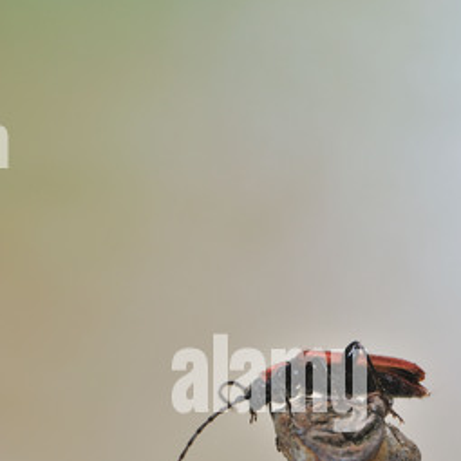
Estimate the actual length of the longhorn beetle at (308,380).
0.8 inches
